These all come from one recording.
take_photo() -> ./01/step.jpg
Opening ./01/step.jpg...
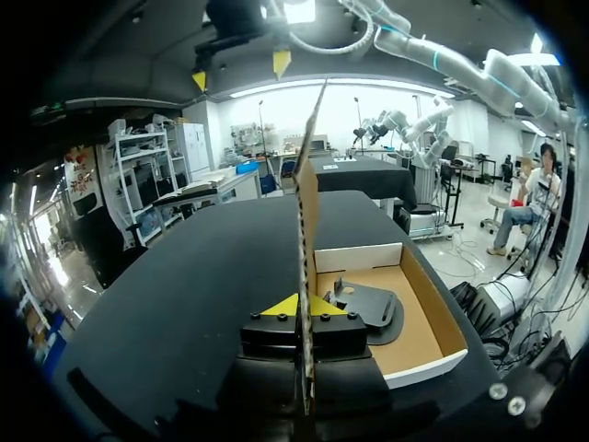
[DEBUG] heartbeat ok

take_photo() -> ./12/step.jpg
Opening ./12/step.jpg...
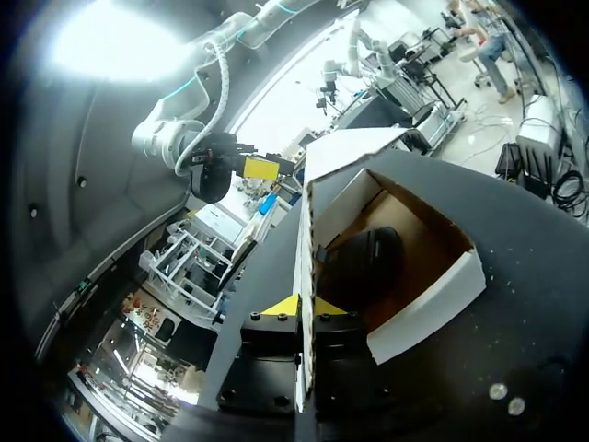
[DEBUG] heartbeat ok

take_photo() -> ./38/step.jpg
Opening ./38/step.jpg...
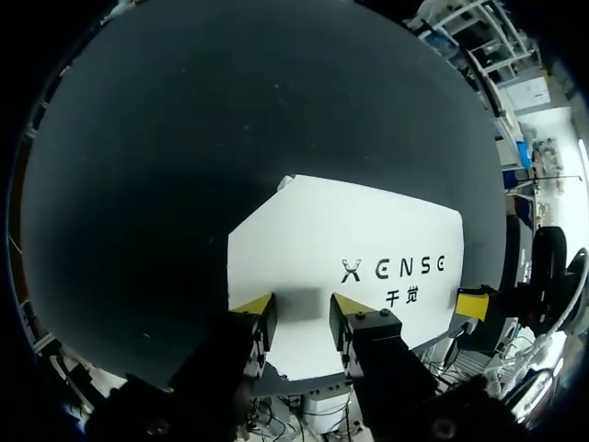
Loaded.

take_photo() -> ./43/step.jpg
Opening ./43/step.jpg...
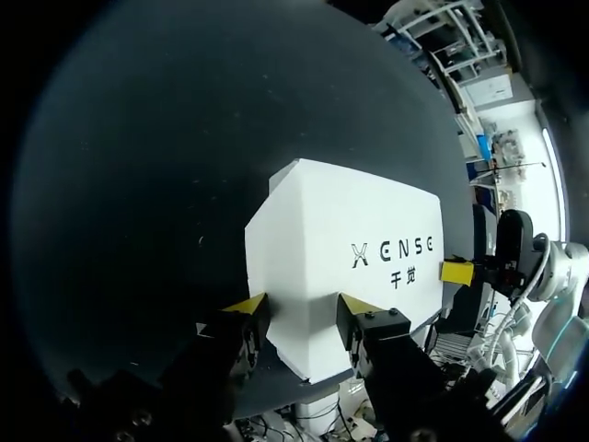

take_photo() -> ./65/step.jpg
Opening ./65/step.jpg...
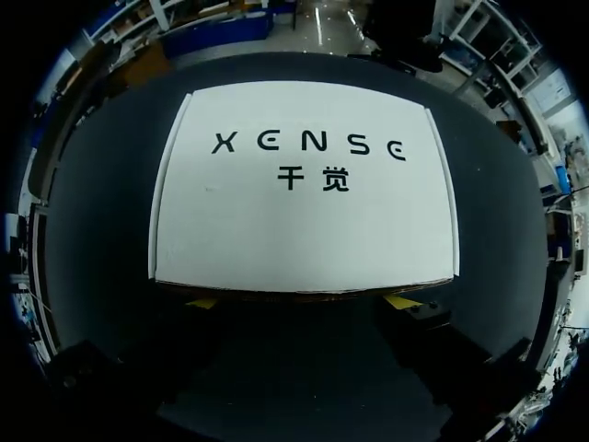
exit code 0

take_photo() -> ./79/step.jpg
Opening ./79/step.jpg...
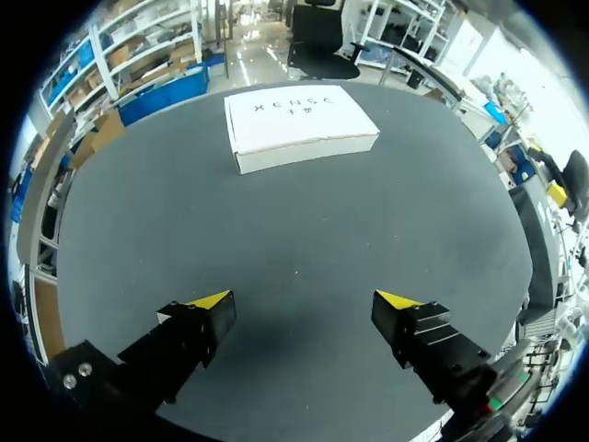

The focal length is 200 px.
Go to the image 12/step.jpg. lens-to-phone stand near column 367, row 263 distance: 0.17 meters.
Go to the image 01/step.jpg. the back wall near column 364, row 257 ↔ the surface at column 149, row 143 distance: 3.51 meters.
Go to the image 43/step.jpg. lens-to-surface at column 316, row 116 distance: 0.16 meters.
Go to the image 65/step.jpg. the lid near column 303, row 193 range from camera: 0.09 meters.
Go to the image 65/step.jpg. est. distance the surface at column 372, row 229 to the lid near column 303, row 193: 0.04 meters.
